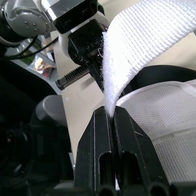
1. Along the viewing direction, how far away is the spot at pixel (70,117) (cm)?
23.4 cm.
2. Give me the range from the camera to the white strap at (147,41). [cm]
6.7 cm.
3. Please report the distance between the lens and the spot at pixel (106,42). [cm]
8.7 cm.
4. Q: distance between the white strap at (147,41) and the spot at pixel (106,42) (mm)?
26 mm.
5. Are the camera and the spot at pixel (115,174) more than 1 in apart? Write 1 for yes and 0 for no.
1
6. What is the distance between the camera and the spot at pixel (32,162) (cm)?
30.9 cm.
